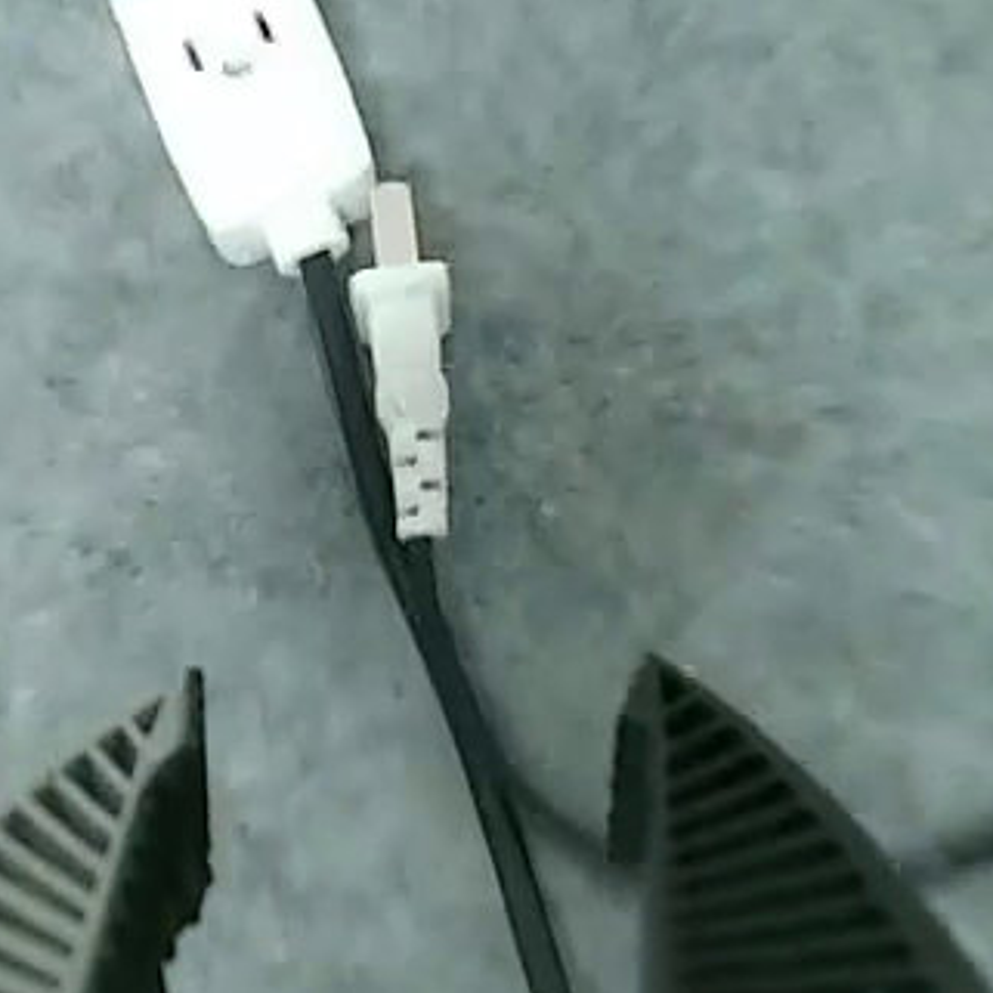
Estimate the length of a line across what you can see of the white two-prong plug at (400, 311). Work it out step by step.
Physical size: about 5.8 cm
Opposite edges: (400, 184), (400, 539)
Size in pixels = 539 - 184 = 355 px
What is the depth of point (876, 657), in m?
0.206
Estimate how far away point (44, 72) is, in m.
0.250
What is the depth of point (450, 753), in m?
0.210
